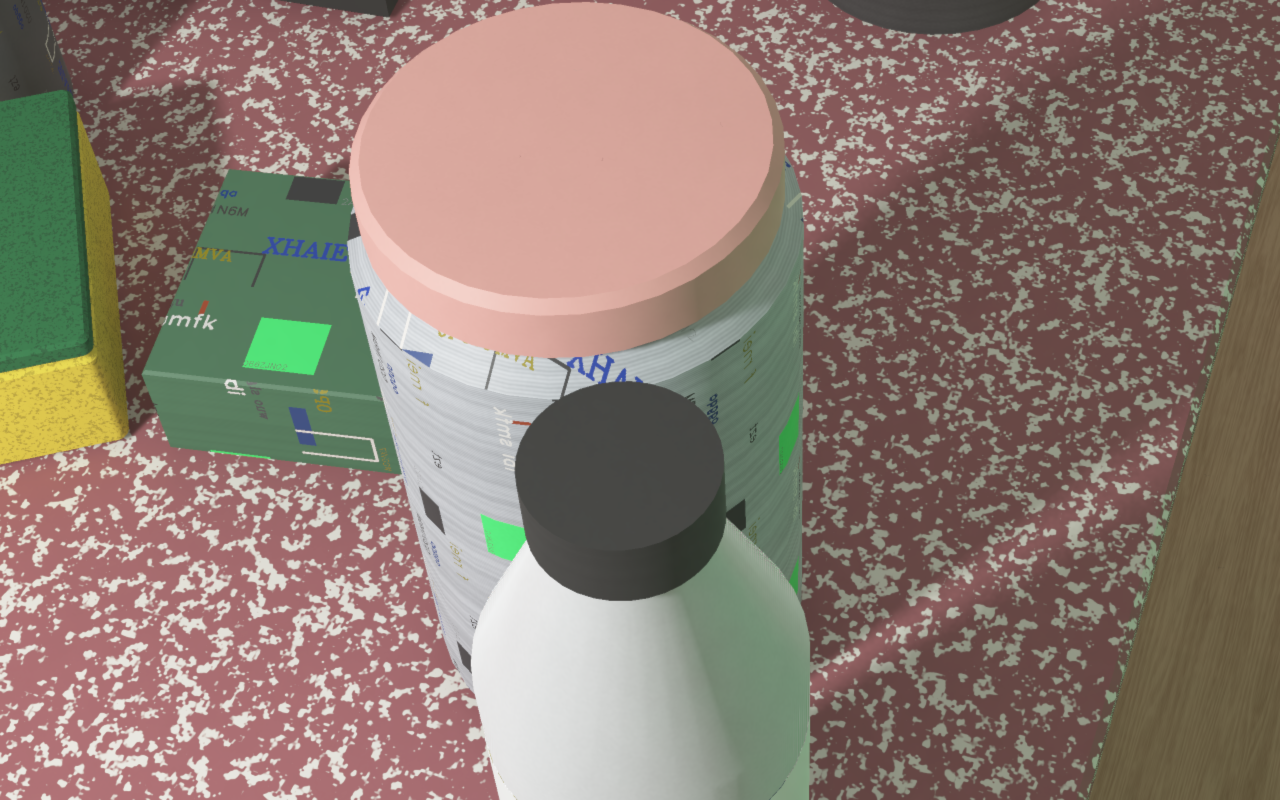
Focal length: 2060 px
depth diff the spot at (210,1) - the spot at (339,213): 10 cm
the jar at (575,267) distance to camera: 34 cm
depth of the bottle at (638,619): 30 cm
the spot at (884,22) z distance from camera: 59 cm
greater camera distance (the spot at (546,108), the spot at (643,504)): The spot at (546,108)
